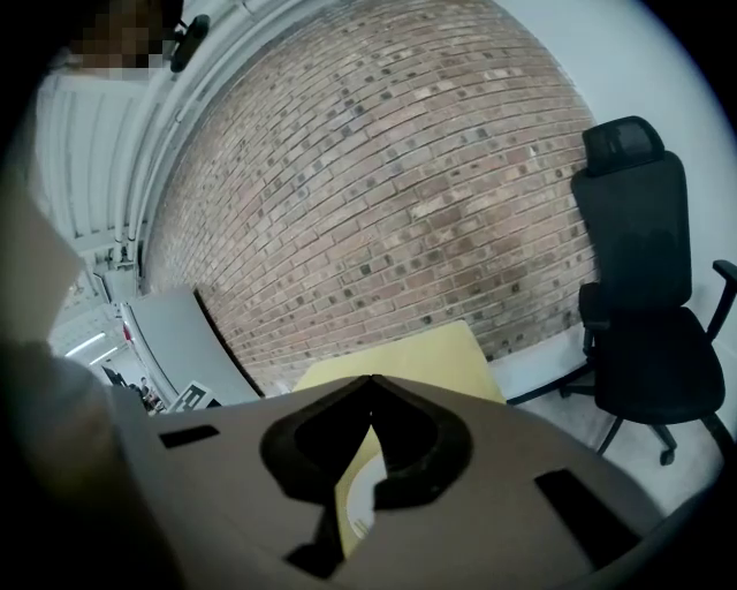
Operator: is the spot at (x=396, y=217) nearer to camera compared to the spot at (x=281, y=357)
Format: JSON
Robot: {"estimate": true}
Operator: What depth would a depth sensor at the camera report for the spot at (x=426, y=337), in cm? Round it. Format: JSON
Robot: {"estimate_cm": 49}
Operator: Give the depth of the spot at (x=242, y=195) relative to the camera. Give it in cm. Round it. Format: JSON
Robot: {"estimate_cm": 72}
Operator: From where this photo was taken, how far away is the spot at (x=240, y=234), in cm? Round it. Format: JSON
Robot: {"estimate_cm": 79}
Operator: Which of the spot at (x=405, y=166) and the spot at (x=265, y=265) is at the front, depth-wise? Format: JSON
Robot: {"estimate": "spot at (x=405, y=166)"}
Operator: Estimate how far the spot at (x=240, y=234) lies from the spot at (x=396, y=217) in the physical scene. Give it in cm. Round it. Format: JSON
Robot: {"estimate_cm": 83}
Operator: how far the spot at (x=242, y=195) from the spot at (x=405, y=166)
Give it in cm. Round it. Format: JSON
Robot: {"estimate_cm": 81}
